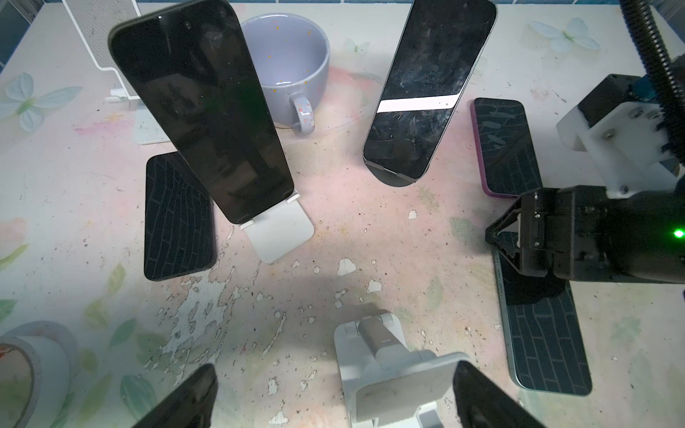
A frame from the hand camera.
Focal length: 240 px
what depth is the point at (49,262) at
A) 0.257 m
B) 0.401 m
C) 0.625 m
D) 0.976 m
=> A
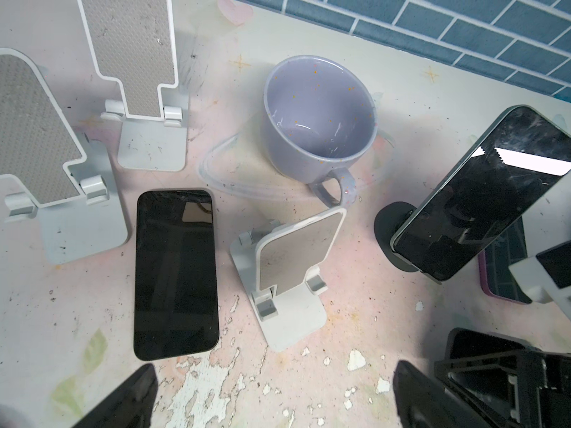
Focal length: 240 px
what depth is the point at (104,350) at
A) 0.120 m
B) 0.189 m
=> B
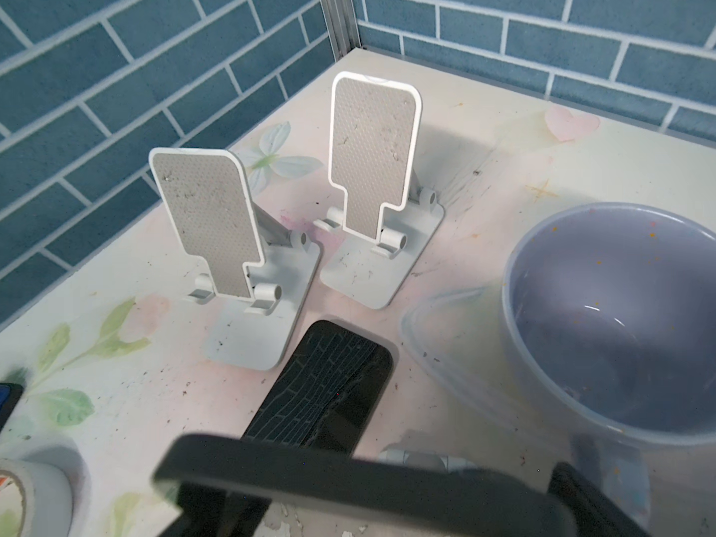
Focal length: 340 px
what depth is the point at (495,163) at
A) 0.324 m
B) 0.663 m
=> A
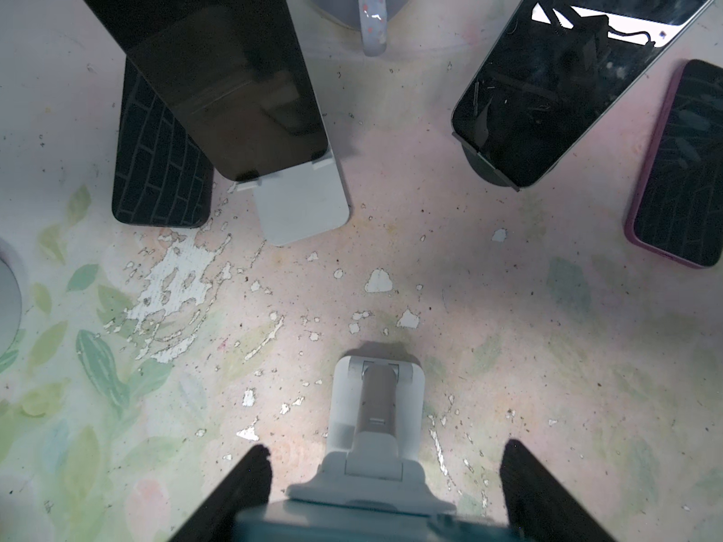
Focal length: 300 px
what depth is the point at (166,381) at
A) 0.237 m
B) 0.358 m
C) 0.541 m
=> A
